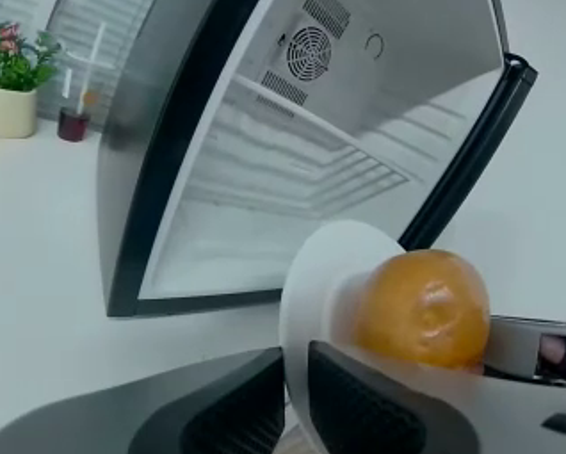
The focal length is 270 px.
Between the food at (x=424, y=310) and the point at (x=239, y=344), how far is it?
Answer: 206mm
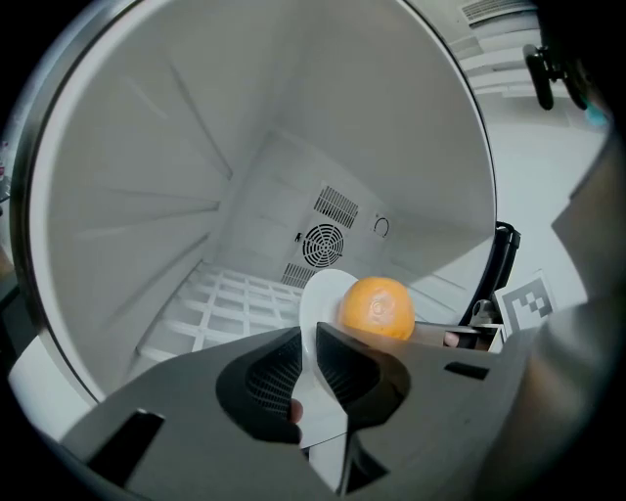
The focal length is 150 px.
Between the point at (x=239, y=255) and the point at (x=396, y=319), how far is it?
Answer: 219mm
